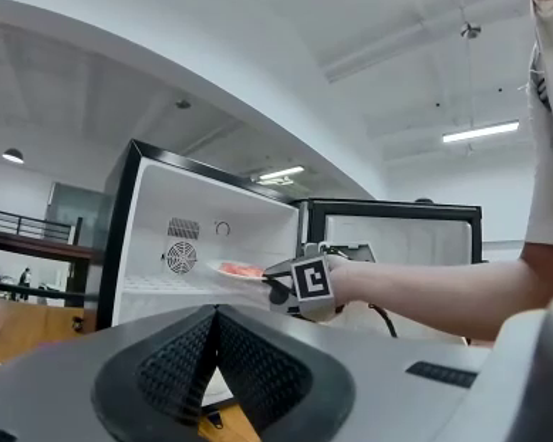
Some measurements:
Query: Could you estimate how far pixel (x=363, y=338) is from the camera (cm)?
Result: The distance between the lens and pixel (x=363, y=338) is 7.7 centimeters.
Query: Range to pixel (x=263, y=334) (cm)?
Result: Looking through the camera, pixel (x=263, y=334) is about 8.2 centimeters away.
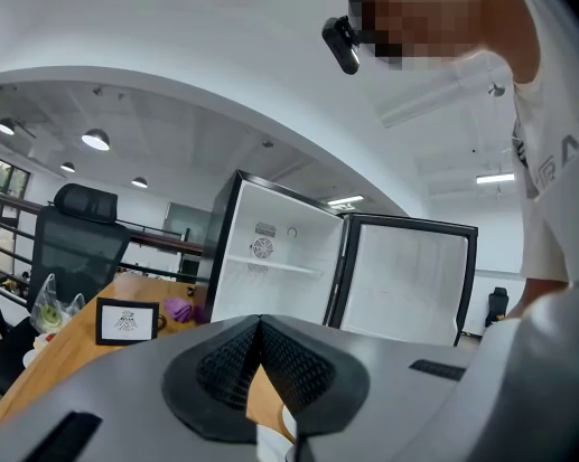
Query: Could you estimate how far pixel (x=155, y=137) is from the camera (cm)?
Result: The distance between the lens and pixel (x=155, y=137) is 255.0 centimeters.
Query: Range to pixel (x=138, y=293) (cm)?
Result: Looking through the camera, pixel (x=138, y=293) is about 50.1 centimeters away.
